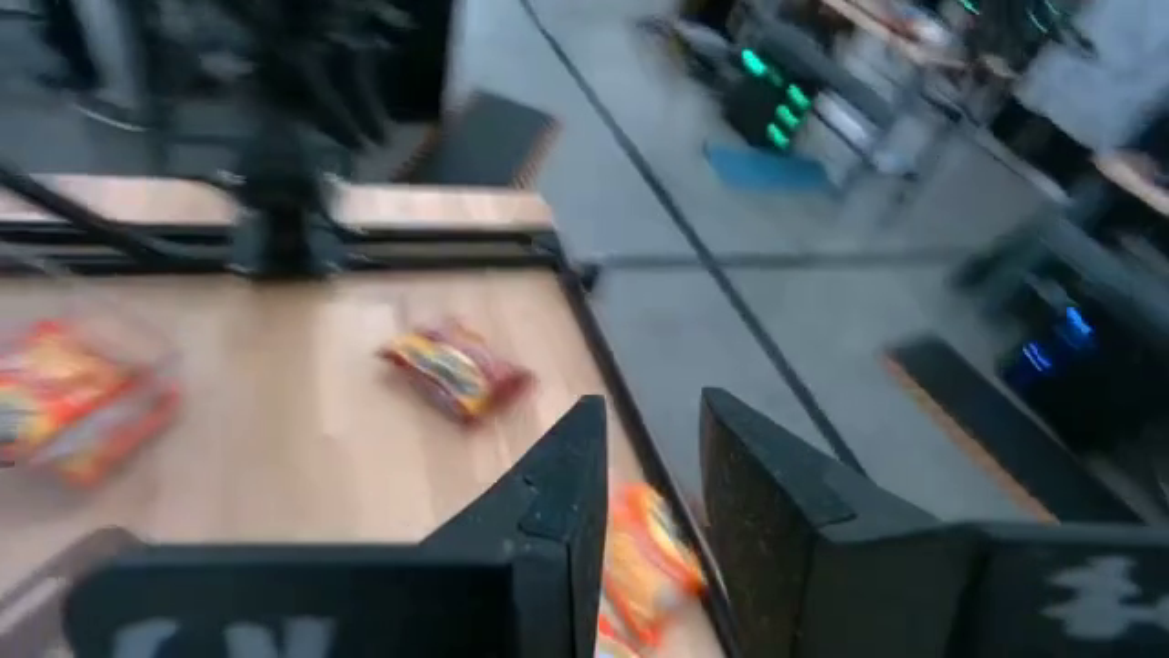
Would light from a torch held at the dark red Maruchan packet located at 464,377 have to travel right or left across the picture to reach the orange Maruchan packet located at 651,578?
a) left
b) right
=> b
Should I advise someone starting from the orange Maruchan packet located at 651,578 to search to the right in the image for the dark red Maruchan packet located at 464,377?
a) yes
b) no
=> b
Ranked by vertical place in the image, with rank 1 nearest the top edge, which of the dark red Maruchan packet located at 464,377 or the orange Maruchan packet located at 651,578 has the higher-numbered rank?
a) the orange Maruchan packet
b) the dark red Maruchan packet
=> a
